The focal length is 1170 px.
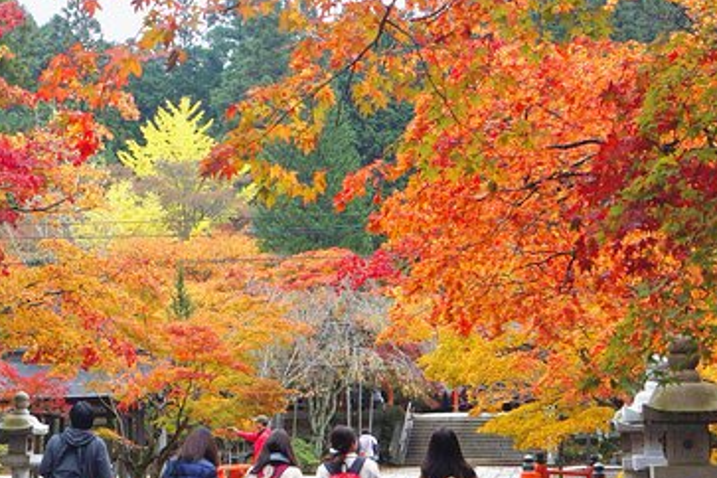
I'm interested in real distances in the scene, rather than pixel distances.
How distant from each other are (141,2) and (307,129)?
107 centimetres

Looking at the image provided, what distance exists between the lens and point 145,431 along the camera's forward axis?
26924 mm

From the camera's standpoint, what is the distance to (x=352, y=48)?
6418mm

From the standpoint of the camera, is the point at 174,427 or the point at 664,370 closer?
the point at 664,370

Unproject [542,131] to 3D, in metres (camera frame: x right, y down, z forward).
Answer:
(1.44, -0.84, 9.36)

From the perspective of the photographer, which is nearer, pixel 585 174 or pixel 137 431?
pixel 585 174

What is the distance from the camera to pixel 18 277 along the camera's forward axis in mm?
12830

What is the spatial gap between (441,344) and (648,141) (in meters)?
13.2

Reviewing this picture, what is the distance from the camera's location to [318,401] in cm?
3308

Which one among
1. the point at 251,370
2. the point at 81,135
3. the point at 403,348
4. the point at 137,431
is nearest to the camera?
the point at 81,135

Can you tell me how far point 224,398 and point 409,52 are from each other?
594 inches

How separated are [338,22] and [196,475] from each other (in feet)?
11.7

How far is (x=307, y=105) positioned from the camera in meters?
6.33

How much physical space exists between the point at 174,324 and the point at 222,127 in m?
34.6

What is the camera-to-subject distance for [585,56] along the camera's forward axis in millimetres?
10234

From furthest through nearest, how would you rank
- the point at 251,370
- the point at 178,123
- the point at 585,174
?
the point at 178,123, the point at 251,370, the point at 585,174

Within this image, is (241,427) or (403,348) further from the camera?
(403,348)

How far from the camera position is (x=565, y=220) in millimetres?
8679

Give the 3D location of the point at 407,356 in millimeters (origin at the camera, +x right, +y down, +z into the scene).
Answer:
(1343, 3215, 32093)

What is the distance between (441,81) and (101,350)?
8.05m

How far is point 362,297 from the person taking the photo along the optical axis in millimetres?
29487

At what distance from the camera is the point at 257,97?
6046mm

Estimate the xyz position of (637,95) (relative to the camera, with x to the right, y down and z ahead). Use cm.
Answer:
(154, -79, 662)
